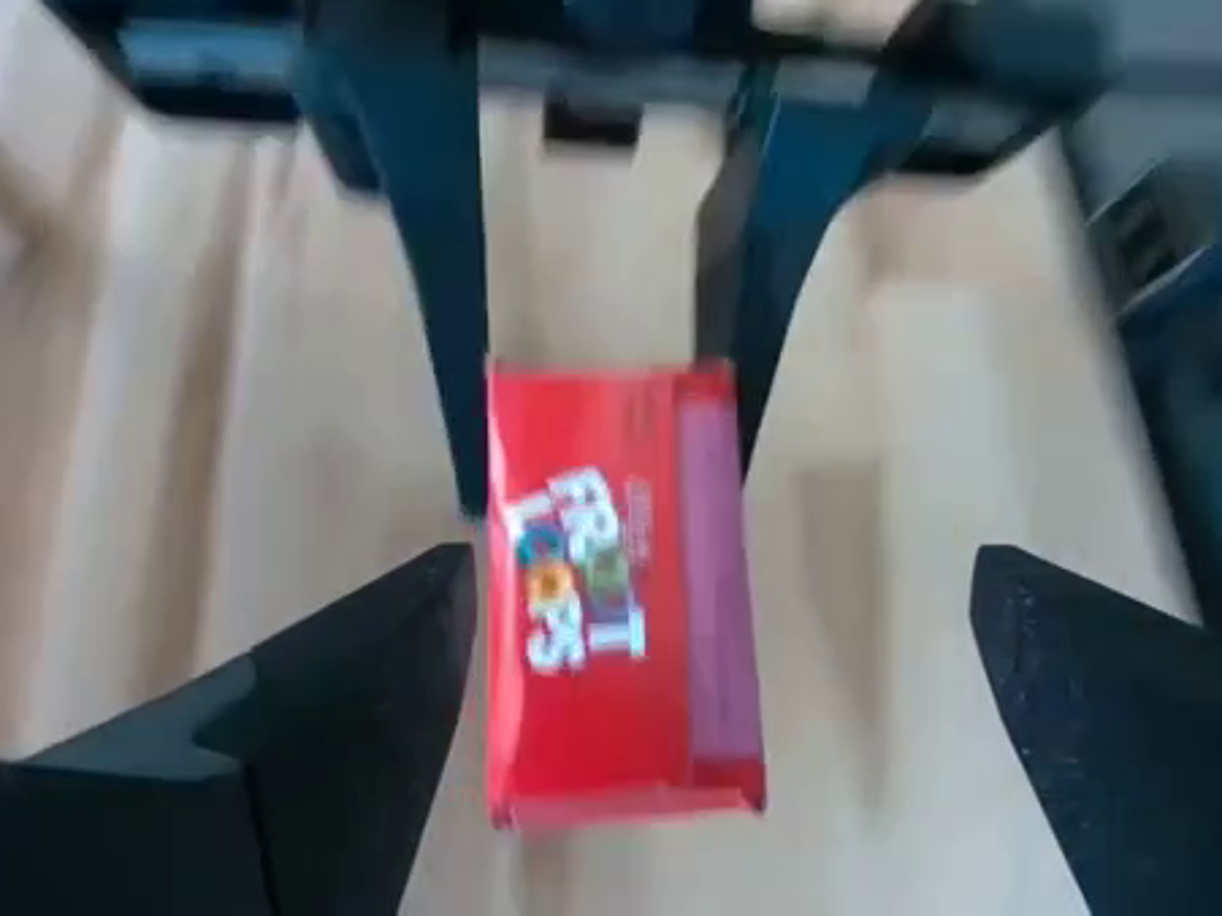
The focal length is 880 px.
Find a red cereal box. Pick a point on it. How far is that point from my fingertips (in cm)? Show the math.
Where the fingertips would meet: pixel (738, 590), depth ≈ 11.0 cm
Red cereal box: pixel (624, 676), depth ≈ 12.1 cm
Ahead = object depth − fingertip depth = 12.1 − 11.0 = 1.1 cm
Right of the fingertips ≈ -1.5 cm
Down from the fingertips ≈ 1.4 cm
Straight-line distance = √(ahead² + right² + down²) = √(1.1² + (-1.5)² + 1.4²) = 2.3 cm
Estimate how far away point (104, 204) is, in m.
0.292
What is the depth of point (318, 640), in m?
0.076
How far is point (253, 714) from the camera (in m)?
0.062
